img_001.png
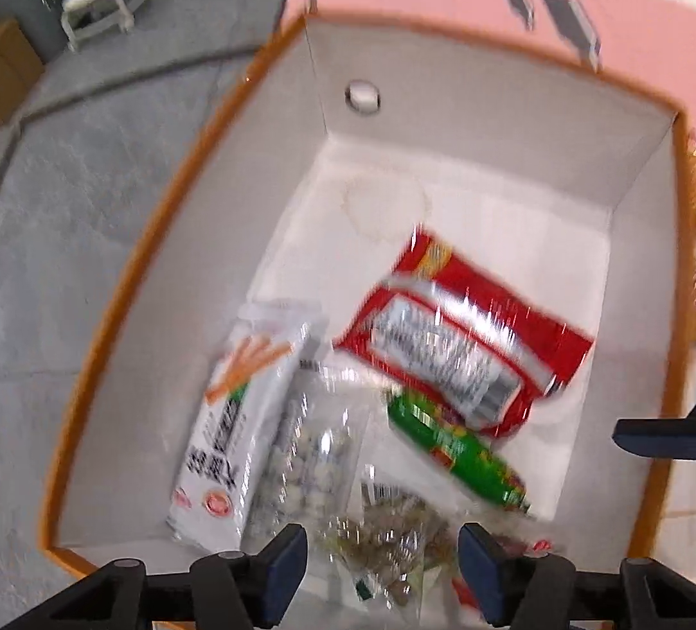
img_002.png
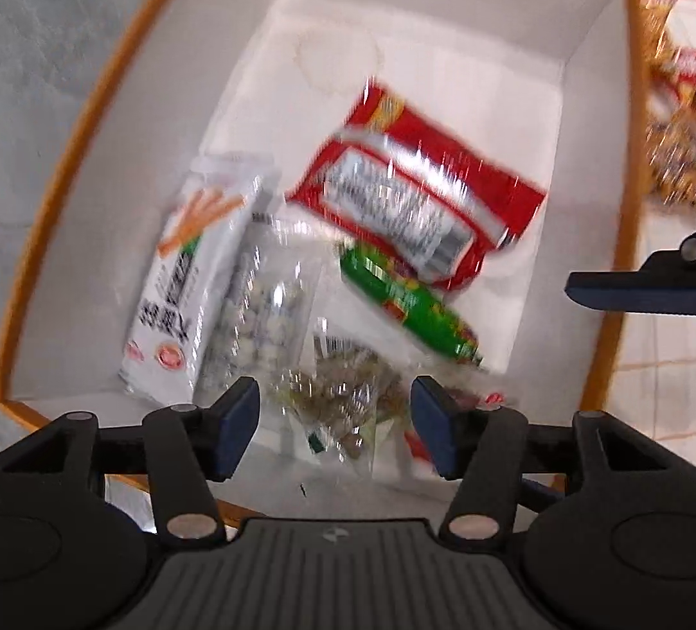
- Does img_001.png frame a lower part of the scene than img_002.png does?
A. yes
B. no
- B
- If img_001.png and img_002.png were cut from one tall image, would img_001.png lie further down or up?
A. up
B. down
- A
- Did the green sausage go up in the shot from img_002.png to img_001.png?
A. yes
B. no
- B
